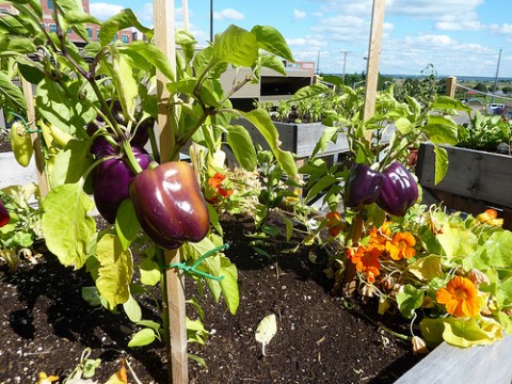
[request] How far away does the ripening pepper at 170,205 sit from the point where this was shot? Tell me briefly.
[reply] Maybe 27.4 inches.
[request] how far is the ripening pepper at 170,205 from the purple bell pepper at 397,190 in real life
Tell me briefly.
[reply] About 17.9 inches.
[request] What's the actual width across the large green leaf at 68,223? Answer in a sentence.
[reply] My estimate is 2.5 inches.
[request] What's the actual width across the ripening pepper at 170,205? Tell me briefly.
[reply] roughly 3.2 inches
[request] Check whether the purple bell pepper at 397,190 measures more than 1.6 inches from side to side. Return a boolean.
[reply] true
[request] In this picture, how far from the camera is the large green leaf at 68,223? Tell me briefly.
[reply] Roughly 27.8 inches.
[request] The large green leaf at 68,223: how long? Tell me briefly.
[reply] About 3.8 inches, I think.
